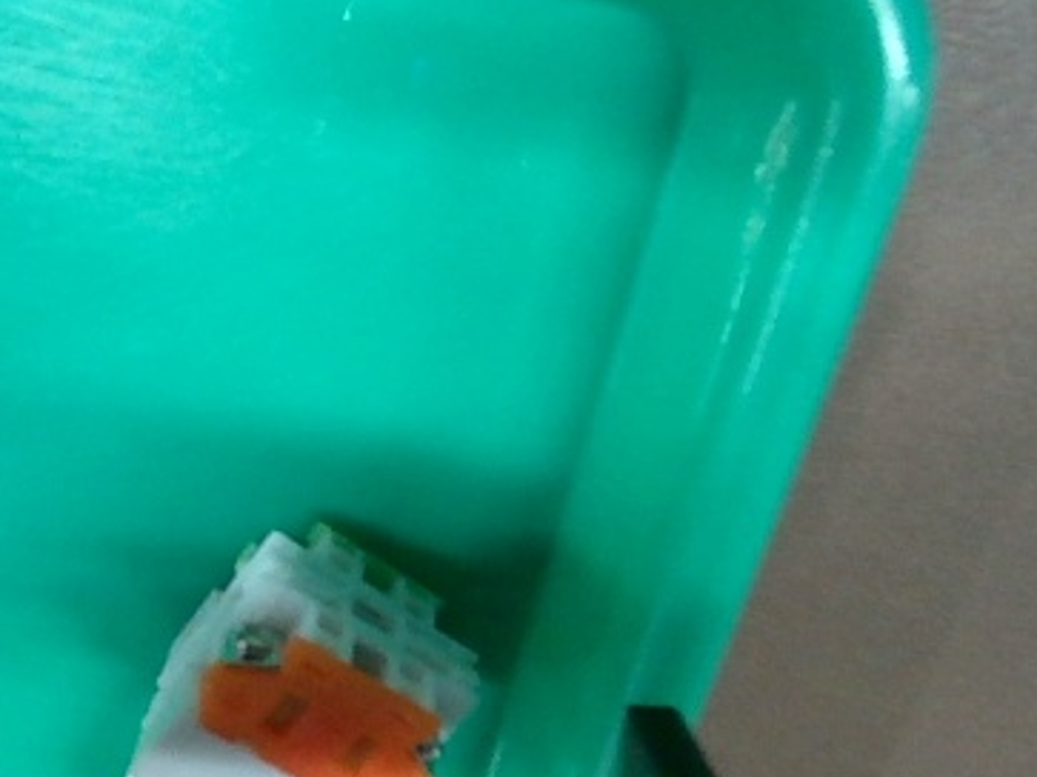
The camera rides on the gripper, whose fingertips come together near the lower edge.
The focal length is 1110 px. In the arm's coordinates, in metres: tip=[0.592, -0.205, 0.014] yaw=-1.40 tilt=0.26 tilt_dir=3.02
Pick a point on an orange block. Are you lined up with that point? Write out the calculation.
Orange block: at (298, 727)
Going straight down, the gripper lands at: (305, 770)
Offset right in the picture ≈ 0.002 m
Offset up in the picture ≈ 0.017 m
Picture right, in the arm's axes = (cos(yaw), sin(yaw)) = (cos(-1.40), sin(-1.40)) = (0.170, -0.985)
Picture up, in the arm's axes = (-sin(yaw), cos(yaw)) = (0.985, 0.170)
Move = offset right × picture right + offset up × picture up = 0.002 × (0.170, -0.985) + 0.017 × (0.985, 0.170) = (0.017, 0.001) m
Goal = tip + move = (0.592, -0.205) + (0.017, 0.001) = (0.609, -0.204) m
Distance to move = √(0.017² + 0.001²) = 0.017 m
Lined up (within 0.02 m)? 0.017 < 0.02, so yes
